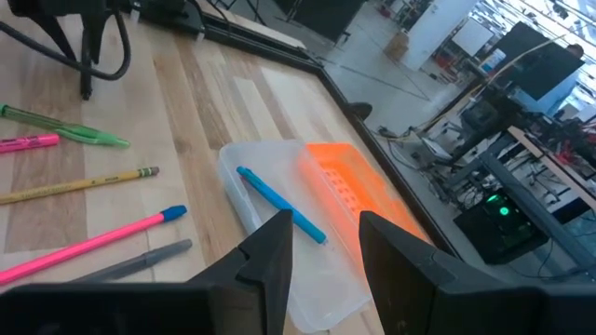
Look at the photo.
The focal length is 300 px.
tcp to the blue pen at pixel (270, 194) along the approach axis, how far
Options: 89.2 cm | 176.7 cm | 45.1 cm | 22.8 cm
22.8 cm

Operator check: the blue pen at pixel (270, 194) left or right of TCP?
Options: right | left
left

